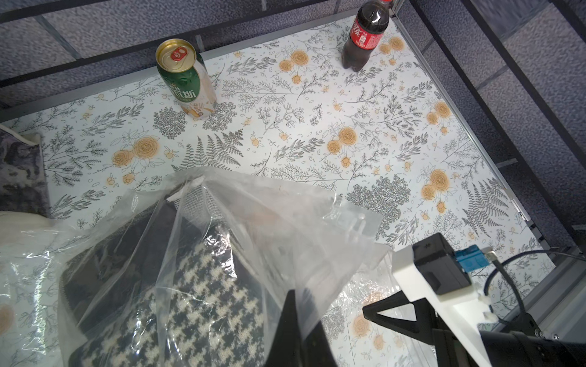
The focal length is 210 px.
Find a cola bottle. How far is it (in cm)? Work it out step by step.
Pixel: (371, 22)
Edge pixels: (351, 27), (379, 39)
Size in the image = sqrt((379 - 351)**2 + (39 - 27)**2) = 30 px
Actual size ~ 5.9 cm
Depth = focal length * actual size / size in the image = 210 * 5.9 / 30 = 41.3 cm
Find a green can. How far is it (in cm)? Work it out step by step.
Pixel: (180, 63)
Edge pixels: (169, 88), (205, 67)
Size in the image = sqrt((205 - 169)**2 + (88 - 67)**2) = 42 px
Actual size ~ 6.0 cm
Depth = focal length * actual size / size in the image = 210 * 6.0 / 42 = 30.0 cm
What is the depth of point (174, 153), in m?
0.373
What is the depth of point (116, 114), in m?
0.374
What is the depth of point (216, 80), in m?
0.422
